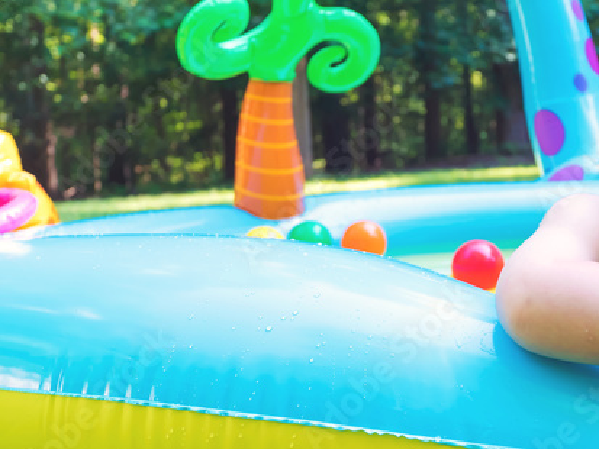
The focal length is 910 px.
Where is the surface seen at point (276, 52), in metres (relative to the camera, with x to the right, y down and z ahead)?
(-0.09, -0.71, 3.82)

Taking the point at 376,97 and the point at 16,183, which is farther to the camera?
the point at 376,97

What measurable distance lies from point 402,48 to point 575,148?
28.4ft

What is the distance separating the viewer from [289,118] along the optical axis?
12.7 ft

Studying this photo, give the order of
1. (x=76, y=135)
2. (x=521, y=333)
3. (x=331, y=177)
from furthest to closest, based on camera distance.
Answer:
(x=76, y=135), (x=331, y=177), (x=521, y=333)

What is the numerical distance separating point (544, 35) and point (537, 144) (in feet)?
1.82

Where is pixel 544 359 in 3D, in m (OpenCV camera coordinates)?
(0.36, 0.20, 1.32)

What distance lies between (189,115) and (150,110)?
0.59 meters

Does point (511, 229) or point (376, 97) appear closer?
point (511, 229)

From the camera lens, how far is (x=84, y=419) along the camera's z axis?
60.8 inches

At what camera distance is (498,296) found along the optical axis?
138cm

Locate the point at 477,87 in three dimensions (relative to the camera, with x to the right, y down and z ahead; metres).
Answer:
(3.23, -2.48, 16.20)

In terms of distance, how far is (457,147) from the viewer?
52.6ft

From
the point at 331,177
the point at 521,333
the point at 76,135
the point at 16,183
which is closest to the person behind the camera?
the point at 521,333

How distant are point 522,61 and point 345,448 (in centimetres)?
359

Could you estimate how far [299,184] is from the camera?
3917 millimetres

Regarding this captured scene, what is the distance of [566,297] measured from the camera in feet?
4.02

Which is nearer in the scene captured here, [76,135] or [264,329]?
[264,329]

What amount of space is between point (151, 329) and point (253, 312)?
6.6 inches

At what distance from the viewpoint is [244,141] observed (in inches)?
153

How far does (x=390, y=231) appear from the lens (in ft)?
12.8

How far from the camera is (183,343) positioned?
1.50m

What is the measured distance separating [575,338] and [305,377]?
1.34 ft
